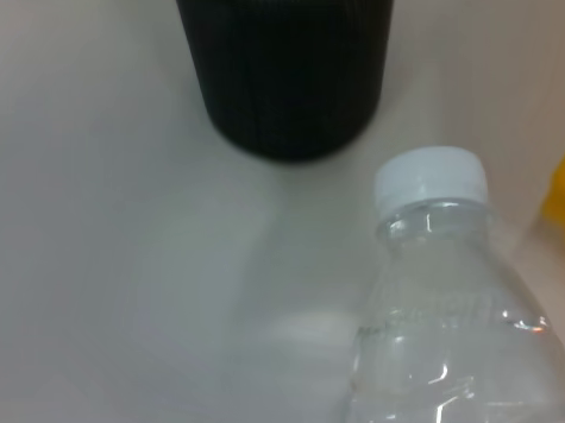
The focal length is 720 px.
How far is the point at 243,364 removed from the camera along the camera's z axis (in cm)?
27.8

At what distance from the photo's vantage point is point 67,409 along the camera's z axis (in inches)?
10.83

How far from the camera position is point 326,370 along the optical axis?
0.905ft

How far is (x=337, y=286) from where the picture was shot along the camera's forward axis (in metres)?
0.289

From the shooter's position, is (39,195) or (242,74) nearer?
(242,74)

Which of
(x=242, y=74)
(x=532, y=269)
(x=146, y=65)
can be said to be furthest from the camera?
(x=146, y=65)

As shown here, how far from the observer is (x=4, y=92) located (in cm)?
33.3

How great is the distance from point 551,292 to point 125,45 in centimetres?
21.7

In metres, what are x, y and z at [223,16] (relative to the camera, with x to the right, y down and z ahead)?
(-0.018, -0.061, 0.227)

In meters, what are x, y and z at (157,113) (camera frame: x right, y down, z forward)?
(-0.056, -0.044, 0.325)

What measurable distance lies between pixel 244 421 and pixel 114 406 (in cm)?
5.0

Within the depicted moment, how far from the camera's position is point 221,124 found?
304 millimetres

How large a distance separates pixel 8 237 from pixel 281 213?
114 mm

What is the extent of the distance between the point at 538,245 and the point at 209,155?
5.63 inches

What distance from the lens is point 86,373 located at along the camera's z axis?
280 mm

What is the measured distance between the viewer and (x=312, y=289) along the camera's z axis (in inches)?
11.38

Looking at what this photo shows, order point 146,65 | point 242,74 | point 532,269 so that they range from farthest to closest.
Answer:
1. point 146,65
2. point 532,269
3. point 242,74

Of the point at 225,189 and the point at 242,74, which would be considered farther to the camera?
the point at 225,189

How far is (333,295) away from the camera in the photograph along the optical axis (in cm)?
28.7

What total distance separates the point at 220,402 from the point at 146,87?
0.480 feet

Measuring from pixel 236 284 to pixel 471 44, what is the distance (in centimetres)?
15.4

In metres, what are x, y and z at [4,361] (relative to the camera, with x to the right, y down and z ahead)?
(-0.109, 0.059, 0.285)
